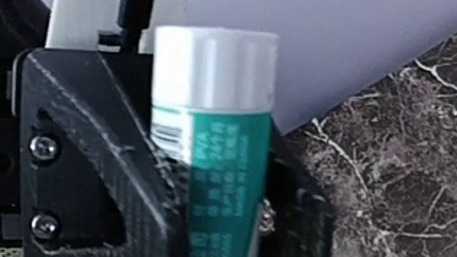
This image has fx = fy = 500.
What size is the small white cap near (210, 70) along its longest edge? Give it in centimetres. Just the number.
Answer: 2.2
open gripper how much for the small white cap near (210, 70)? Give it in centimetres. Just the number.
Answer: 1.4
